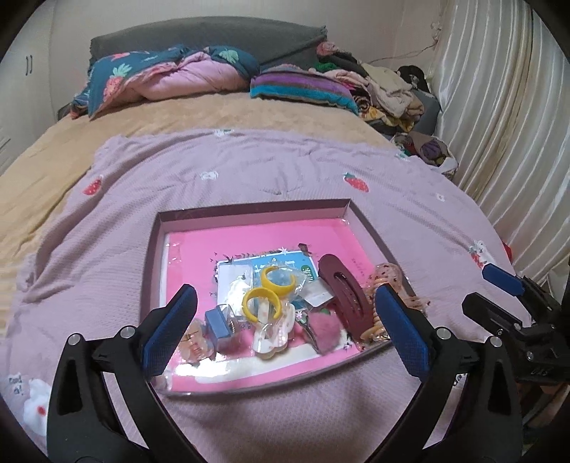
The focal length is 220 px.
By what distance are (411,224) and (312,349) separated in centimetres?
32.2

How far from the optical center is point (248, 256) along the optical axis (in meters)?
0.281

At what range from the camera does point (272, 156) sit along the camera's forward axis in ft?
1.594

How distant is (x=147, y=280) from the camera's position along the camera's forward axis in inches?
7.80

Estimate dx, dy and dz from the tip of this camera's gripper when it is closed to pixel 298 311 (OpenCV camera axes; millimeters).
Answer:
(15, 54, 89)

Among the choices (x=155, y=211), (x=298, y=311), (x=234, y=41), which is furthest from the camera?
(x=234, y=41)

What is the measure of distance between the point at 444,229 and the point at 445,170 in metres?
1.223

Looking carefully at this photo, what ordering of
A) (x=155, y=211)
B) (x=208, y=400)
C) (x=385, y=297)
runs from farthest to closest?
(x=155, y=211) → (x=208, y=400) → (x=385, y=297)

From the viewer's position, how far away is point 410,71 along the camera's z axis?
143.4 cm

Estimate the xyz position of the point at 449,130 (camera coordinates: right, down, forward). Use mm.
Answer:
(1405, -825, 1339)

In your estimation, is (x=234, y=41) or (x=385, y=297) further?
(x=234, y=41)

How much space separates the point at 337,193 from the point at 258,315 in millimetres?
300

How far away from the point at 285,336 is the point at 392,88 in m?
1.876

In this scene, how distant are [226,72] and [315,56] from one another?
109.4 centimetres

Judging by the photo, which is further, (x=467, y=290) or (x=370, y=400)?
(x=467, y=290)

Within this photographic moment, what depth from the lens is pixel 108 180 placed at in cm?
32.2

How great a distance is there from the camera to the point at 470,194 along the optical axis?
120.0 cm

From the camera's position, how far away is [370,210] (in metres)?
0.397

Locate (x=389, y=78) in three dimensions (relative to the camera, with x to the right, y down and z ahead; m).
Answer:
(0.897, -1.267, 1.391)

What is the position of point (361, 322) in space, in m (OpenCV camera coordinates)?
(0.082, 0.102, 0.208)

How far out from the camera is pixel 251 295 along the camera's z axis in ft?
0.641

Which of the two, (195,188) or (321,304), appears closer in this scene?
(321,304)

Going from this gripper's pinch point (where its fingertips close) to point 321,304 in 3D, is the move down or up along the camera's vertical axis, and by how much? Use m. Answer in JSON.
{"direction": "down", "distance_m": 0.048}

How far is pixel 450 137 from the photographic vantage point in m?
1.342

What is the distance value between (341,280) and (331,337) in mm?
71

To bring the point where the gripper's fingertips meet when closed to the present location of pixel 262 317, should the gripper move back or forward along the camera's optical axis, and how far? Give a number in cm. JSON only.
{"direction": "forward", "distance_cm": 6.5}

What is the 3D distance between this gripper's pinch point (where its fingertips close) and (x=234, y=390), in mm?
104
